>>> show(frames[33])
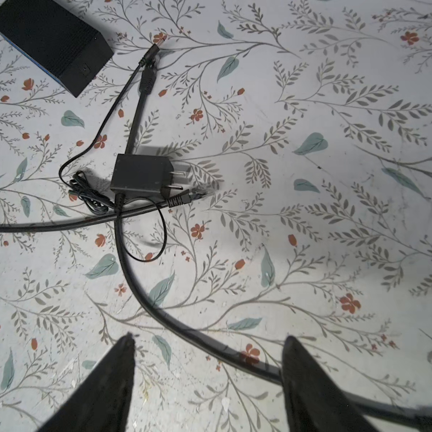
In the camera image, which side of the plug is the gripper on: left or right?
Right.
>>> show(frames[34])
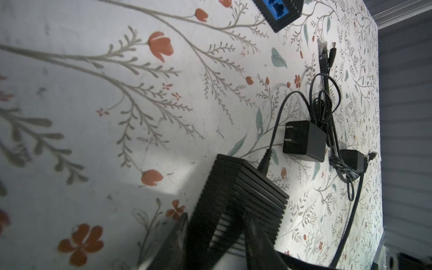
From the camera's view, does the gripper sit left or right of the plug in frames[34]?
Left.
